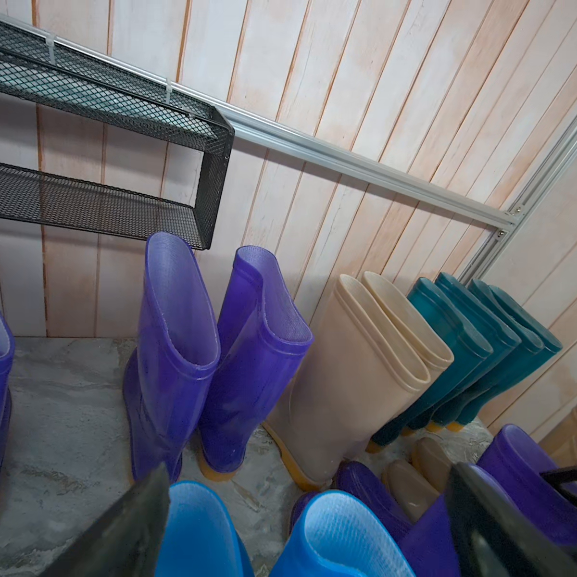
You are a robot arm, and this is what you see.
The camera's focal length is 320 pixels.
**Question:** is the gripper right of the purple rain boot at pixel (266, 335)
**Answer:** yes

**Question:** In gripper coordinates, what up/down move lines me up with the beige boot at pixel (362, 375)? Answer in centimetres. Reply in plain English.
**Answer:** The TCP, moving up or down in the end effector's frame to center on the beige boot at pixel (362, 375), needs to go 15.0 centimetres down.

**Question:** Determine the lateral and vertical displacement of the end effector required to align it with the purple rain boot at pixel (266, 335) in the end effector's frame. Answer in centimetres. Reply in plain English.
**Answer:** The in-plane displacement from the gripper axis to the purple rain boot at pixel (266, 335) amounts to 3.7 centimetres to the left and 7.2 centimetres down.

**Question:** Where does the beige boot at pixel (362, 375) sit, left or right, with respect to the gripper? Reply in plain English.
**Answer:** In this image, the beige boot at pixel (362, 375) sits on the gripper's right.

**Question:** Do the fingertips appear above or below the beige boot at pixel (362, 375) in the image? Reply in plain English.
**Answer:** The fingertips appear below the beige boot at pixel (362, 375) in the image.

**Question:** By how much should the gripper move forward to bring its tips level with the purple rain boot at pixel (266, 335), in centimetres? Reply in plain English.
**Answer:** Ignoring sideways offset, the purple rain boot at pixel (266, 335) is ahead of the fingertips along the gripper's pointing direction by 18.0 centimetres.

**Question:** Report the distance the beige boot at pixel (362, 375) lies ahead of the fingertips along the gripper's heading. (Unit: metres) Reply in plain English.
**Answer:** The remaining forward travel before the fingers are even with the beige boot at pixel (362, 375) is 0.221 metres.

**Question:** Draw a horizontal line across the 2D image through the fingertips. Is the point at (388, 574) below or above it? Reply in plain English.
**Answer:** In the 2D image, the point at (388, 574) is below the fingertips.

